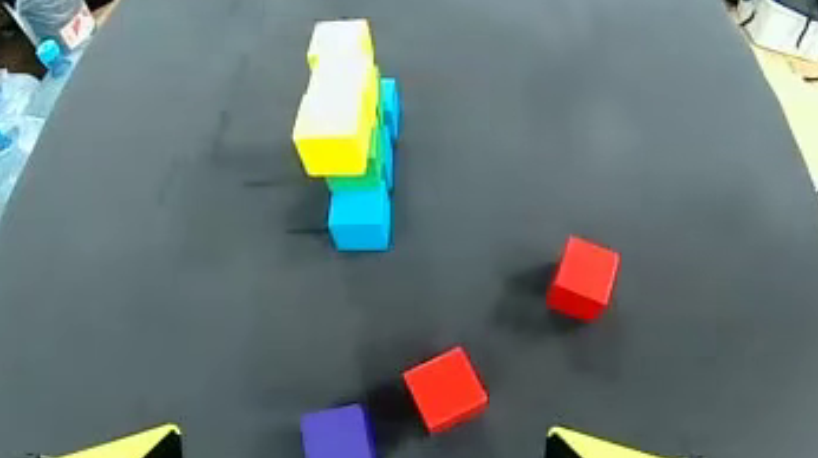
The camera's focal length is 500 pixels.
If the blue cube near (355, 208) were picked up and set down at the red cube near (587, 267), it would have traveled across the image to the right.
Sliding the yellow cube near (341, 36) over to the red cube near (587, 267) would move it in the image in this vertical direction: down.
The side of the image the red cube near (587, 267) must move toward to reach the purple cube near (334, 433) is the left.
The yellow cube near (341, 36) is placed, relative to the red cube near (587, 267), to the left in this shot.
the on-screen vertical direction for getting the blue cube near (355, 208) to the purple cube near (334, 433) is down
